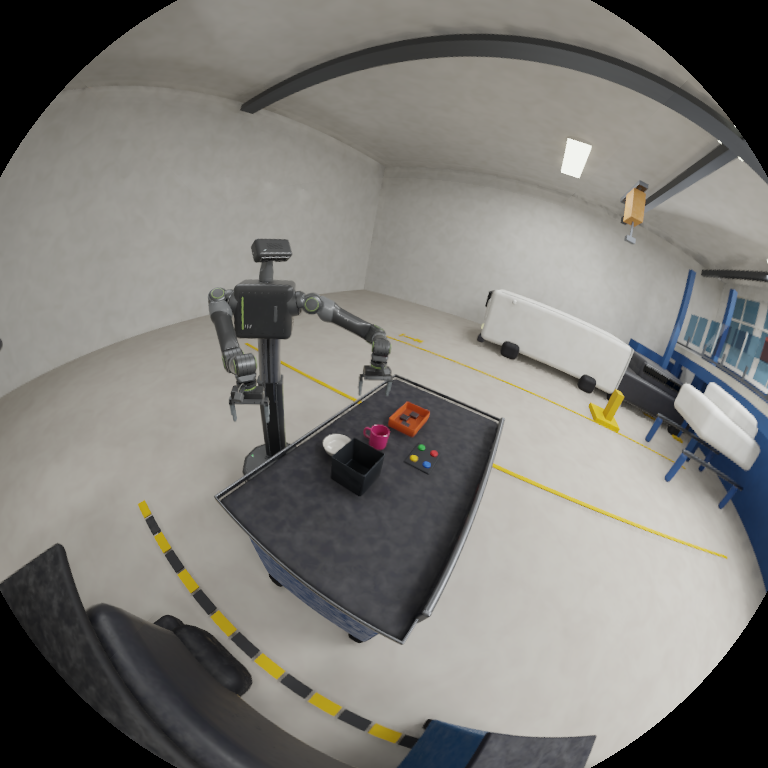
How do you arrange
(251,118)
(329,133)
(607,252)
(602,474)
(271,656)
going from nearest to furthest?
(271,656) < (602,474) < (251,118) < (329,133) < (607,252)

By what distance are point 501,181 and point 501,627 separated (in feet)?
33.384

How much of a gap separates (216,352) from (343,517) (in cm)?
386.1

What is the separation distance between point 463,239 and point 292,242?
18.077ft

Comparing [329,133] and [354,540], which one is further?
[329,133]

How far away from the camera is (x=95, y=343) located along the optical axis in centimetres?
280.0

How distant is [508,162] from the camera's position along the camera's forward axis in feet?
16.082

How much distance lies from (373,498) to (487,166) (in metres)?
9.134

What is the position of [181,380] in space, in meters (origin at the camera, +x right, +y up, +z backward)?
(-2.685, 0.046, -2.767)

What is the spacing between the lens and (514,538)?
1716 millimetres

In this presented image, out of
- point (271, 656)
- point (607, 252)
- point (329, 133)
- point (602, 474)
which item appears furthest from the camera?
point (607, 252)

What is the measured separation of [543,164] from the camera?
418.6 centimetres

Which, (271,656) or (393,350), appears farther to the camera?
(393,350)

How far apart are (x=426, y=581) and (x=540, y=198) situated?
31.540 feet

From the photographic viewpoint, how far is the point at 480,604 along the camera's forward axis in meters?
1.224

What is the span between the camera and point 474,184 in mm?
6689

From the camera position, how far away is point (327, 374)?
3.584 m

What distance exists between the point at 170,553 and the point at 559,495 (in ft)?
11.199

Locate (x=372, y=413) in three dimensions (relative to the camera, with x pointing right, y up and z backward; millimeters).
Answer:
(-63, -162, -1432)

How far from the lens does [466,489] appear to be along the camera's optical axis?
1.044m

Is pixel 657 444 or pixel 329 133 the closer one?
pixel 657 444

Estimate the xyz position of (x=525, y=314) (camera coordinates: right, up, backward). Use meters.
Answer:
(3.178, 1.561, -5.178)

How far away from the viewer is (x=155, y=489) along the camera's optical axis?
1437mm
